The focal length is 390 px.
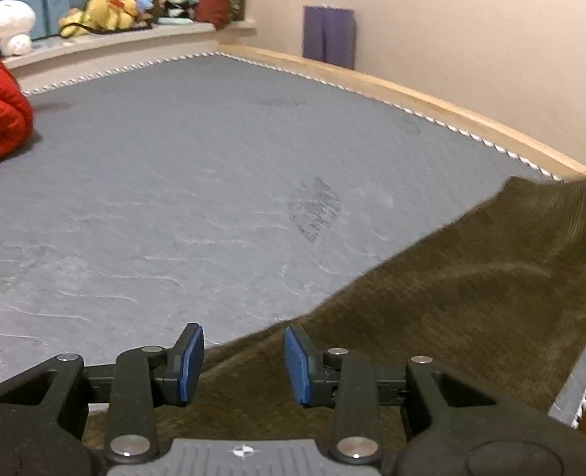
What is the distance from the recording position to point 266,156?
0.69 m

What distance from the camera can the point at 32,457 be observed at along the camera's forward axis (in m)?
0.05

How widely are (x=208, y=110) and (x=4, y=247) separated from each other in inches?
23.95

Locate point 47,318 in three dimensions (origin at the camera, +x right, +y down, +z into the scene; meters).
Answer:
(-0.257, 0.085, 0.341)

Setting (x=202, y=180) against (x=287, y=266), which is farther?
(x=202, y=180)

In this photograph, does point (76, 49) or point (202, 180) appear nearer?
point (202, 180)

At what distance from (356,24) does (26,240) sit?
1.48m

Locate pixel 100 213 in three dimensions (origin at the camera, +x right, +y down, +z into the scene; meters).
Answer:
(-0.276, -0.036, 0.506)

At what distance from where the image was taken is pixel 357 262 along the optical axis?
0.46 m

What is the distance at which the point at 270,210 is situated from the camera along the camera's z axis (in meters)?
0.55

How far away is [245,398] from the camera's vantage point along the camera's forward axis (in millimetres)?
241

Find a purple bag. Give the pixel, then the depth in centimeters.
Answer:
(330, 36), 139.5 centimeters

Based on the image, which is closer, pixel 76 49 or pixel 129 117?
pixel 129 117

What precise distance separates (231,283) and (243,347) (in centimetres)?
14.2

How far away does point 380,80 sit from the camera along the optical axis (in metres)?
1.12

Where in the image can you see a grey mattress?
(153, 205)

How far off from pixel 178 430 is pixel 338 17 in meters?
1.55

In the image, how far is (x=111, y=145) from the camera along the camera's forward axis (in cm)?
70.8

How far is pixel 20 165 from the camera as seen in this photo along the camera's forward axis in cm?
63.1
